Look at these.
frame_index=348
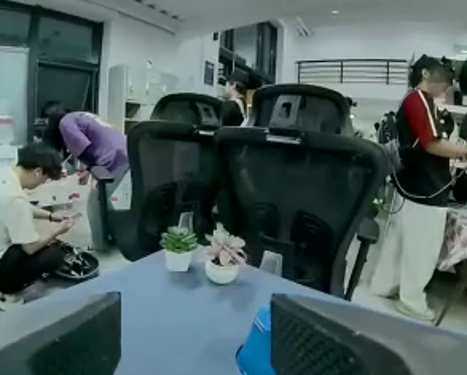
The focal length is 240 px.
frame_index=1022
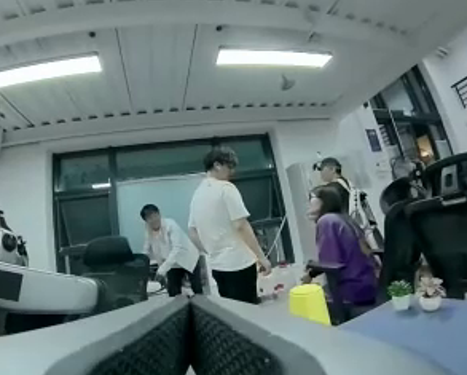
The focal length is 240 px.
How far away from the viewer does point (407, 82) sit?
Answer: 5.662 metres
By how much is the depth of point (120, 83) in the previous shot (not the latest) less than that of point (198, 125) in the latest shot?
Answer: 0.909 metres
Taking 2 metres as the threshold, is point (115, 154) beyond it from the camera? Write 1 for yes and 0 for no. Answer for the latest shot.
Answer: 1
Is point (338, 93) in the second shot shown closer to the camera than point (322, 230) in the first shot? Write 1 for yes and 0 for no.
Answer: 0
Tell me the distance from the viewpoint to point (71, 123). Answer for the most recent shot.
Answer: 2.894 metres
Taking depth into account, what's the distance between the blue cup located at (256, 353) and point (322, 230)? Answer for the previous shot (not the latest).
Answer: 0.554 metres
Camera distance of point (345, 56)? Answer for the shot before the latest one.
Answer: 5.865 metres
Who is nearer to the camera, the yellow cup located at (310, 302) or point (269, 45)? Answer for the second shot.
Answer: the yellow cup located at (310, 302)
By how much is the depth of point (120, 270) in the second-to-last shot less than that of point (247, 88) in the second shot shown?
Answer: 2.812 metres
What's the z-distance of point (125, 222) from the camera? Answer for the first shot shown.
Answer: 1.002 metres
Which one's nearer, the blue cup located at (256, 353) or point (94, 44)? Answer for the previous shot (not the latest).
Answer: the blue cup located at (256, 353)
